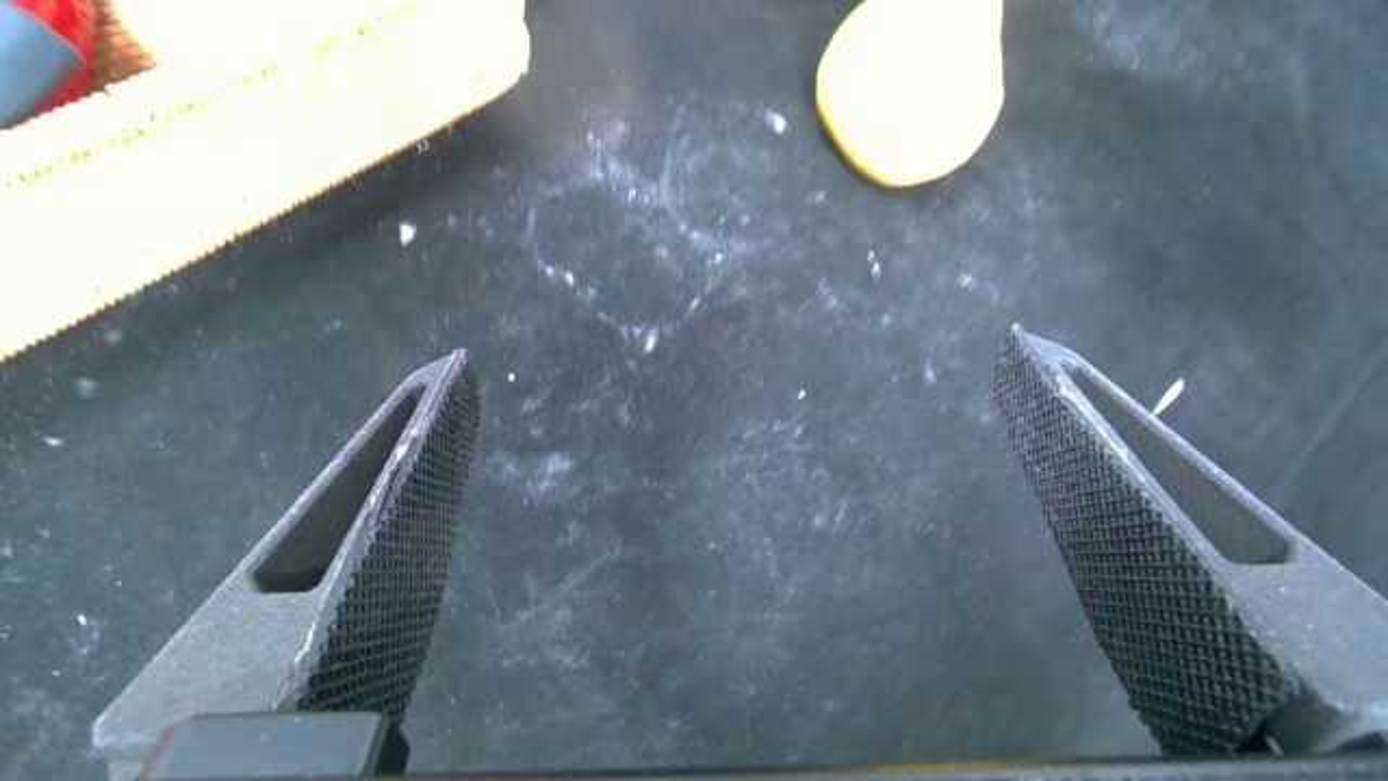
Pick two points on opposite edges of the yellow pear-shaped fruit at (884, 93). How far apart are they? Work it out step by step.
Actual span ≈ 7.1 cm
Opposite edges: (816, 93), (1003, 93)
Span in the image = 1003 - 816 = 187 px
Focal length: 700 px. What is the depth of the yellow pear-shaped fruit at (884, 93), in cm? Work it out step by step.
Distance from the camera = focal length · actual span / span in the image = 700 · 7.1 / 187 = 26.6 cm
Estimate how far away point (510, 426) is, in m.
0.230
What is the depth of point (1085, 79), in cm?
35.2
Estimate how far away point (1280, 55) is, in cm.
39.6
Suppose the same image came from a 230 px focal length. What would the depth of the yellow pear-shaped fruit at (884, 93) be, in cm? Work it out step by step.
Distance from the camera = focal length · actual span / span in the image = 230 · 7.1 / 187 = 8.7 cm
